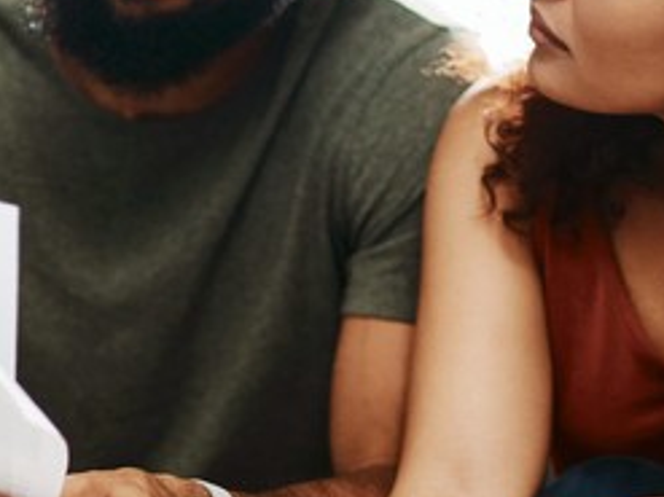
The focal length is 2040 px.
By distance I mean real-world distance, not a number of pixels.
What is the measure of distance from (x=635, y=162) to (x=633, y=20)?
179 millimetres

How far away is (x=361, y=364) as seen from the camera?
1.58m

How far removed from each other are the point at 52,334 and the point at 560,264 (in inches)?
17.1

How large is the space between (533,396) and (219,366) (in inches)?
12.0

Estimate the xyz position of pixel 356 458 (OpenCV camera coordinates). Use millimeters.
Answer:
(19, 164, 1604)

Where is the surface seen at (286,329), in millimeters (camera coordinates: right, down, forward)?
(-37, 65, 1649)

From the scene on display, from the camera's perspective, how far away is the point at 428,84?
1.65 meters

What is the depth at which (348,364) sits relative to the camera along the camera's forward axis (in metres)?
1.59

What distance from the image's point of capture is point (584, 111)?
1.47m

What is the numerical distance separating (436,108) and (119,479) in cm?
48

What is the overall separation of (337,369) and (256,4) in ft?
0.99

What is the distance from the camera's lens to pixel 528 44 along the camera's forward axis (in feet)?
4.91

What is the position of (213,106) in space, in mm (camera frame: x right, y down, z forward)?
(-98, -119, 1695)

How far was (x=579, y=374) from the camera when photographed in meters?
1.50

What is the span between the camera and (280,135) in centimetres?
168

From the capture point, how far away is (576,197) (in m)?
1.48

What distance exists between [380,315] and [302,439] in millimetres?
169

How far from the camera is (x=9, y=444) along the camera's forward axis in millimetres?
1114
